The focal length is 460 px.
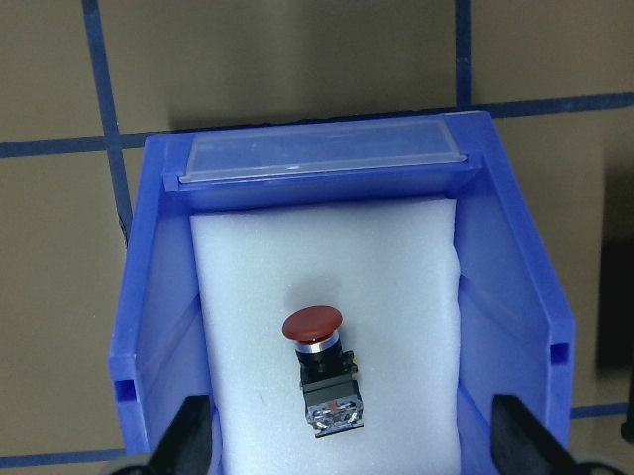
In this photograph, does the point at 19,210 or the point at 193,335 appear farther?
the point at 19,210

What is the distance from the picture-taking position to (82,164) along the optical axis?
310 millimetres

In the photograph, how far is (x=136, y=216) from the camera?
0.23 m

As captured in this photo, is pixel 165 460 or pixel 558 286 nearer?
pixel 165 460

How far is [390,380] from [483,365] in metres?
0.07

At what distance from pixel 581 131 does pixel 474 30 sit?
0.10m

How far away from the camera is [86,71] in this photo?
0.976 ft

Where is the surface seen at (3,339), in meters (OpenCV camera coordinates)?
(-0.231, 0.074, 0.334)

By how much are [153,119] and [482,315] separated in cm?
24.4

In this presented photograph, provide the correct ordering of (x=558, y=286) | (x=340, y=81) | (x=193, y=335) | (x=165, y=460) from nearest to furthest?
(x=165, y=460), (x=558, y=286), (x=193, y=335), (x=340, y=81)

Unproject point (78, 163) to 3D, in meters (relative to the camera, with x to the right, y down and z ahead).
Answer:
(-0.163, -0.051, 0.310)

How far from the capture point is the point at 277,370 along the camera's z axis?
1.031ft

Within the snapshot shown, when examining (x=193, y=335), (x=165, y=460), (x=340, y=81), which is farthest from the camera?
(x=340, y=81)

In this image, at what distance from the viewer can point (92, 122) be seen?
0.999ft

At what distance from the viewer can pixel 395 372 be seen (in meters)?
0.32

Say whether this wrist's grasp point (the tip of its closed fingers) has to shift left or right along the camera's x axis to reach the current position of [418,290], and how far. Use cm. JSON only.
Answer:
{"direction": "right", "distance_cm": 5.3}

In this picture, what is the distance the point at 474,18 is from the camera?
30.1 centimetres

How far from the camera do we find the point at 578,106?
1.038ft

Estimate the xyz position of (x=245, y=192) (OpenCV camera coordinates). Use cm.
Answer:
(-4.2, -2.7, 26.2)

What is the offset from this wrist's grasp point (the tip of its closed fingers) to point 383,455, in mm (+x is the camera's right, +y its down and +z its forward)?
(34, 99, 171)

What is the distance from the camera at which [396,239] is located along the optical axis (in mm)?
298

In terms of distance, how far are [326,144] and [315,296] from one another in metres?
0.10

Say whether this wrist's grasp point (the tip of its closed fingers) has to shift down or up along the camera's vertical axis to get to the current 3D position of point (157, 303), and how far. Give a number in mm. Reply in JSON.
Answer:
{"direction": "up", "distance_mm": 26}

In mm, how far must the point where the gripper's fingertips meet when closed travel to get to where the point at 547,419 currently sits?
106

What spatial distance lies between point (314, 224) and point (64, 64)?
0.19 m

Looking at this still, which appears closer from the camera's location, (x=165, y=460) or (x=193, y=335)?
(x=165, y=460)

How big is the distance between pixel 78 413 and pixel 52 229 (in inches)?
5.64
